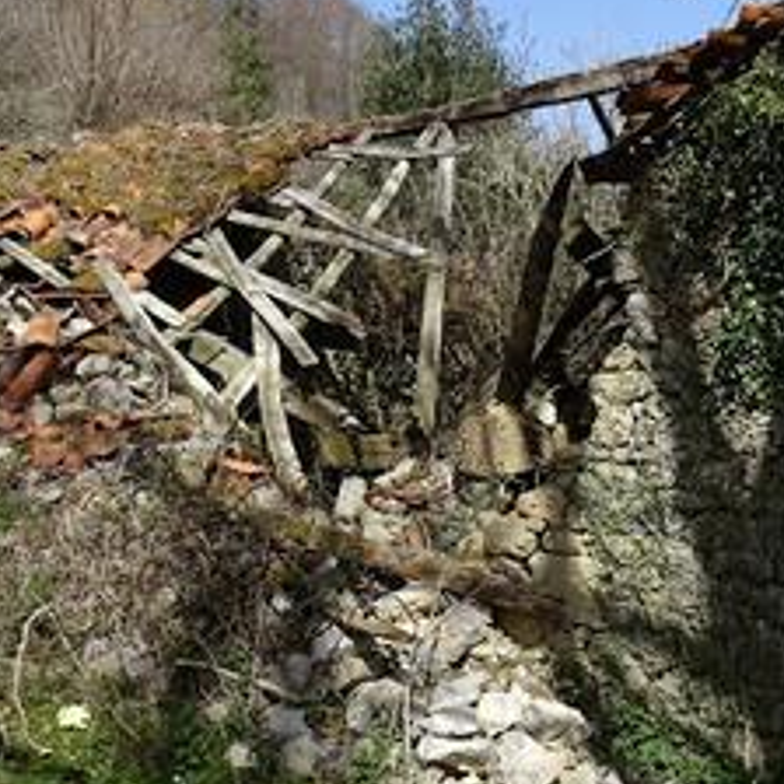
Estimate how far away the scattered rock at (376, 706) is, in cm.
542.2
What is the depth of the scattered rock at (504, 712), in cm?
547.7
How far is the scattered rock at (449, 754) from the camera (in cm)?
521.5
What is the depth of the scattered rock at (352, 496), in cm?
726.8
